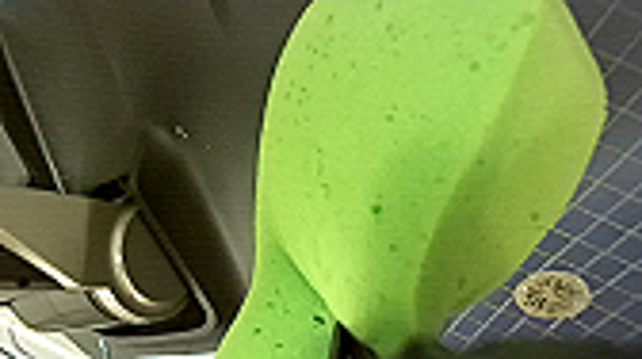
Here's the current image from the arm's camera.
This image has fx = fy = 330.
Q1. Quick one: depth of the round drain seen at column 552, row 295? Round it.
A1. 26 in

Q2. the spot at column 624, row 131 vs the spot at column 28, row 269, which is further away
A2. The spot at column 624, row 131

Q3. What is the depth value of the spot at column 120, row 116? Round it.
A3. 14 in

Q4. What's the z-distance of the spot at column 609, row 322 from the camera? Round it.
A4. 26 in

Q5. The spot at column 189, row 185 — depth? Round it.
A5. 13 in

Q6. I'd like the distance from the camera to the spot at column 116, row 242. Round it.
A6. 12 in

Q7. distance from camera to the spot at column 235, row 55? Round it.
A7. 11 in

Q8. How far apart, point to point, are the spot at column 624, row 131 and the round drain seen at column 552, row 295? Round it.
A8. 13 in

